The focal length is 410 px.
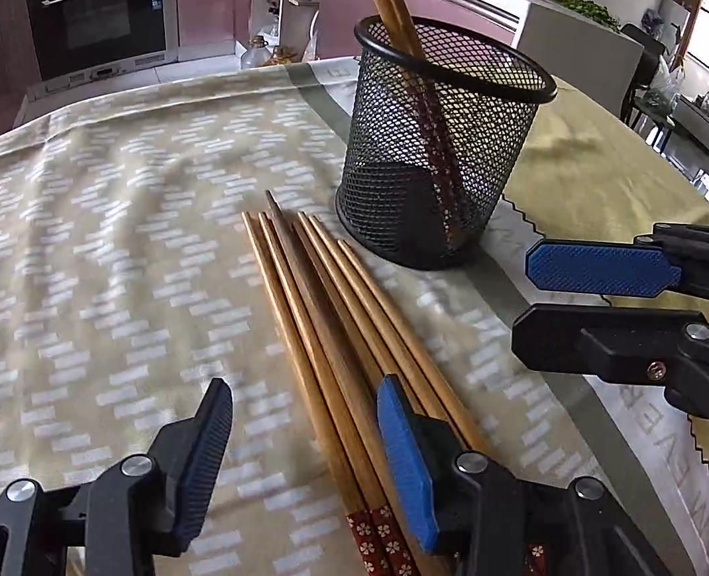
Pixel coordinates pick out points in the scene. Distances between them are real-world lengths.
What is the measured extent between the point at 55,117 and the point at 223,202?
0.554 feet

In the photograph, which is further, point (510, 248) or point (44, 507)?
point (510, 248)

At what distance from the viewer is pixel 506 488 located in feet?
0.234

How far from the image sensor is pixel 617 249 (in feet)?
0.396

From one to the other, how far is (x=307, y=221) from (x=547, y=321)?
0.434 feet

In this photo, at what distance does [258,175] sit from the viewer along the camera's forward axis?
221 mm

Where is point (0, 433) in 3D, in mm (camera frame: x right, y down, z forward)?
(-133, 58, 104)

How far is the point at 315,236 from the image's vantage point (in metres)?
0.193

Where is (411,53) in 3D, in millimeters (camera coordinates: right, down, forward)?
(29, -107, 165)

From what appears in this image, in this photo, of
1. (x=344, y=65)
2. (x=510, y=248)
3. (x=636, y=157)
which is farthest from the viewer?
(x=636, y=157)

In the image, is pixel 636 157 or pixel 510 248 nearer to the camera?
pixel 510 248

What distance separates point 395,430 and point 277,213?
131 millimetres

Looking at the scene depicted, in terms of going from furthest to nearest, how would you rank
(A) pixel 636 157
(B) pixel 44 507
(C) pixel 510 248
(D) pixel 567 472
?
(A) pixel 636 157
(C) pixel 510 248
(D) pixel 567 472
(B) pixel 44 507

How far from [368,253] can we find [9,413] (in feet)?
0.581

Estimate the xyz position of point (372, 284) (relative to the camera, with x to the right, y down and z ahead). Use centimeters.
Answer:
(0.8, -0.2, 17.9)

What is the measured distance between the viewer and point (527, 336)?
10.0 centimetres

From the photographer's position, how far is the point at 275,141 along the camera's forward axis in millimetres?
243

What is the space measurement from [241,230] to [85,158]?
125 mm

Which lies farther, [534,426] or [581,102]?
[581,102]

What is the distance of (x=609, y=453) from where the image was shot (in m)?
0.149

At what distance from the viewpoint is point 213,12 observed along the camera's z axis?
1845 mm

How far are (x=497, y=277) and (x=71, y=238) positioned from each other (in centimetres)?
22.0

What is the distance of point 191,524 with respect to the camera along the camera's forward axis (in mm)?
70
